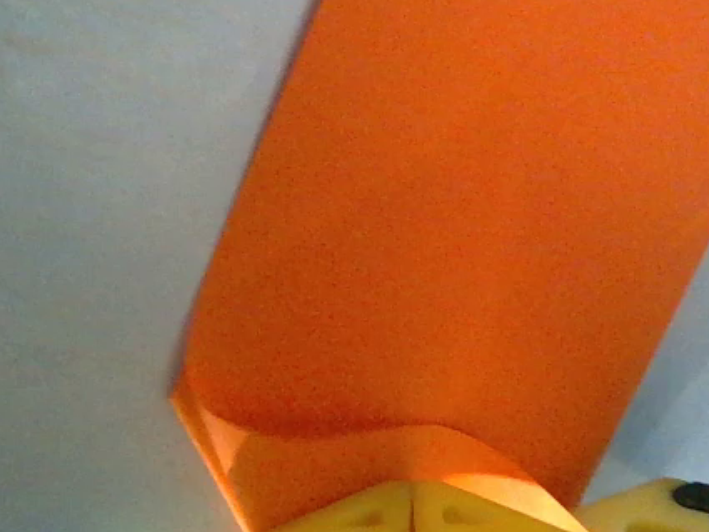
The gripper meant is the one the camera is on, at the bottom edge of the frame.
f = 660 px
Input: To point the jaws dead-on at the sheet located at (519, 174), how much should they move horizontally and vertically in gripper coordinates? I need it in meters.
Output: Right: 0.014 meters; up: 0.046 meters
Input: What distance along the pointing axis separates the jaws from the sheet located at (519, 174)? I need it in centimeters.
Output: 1.5 centimeters
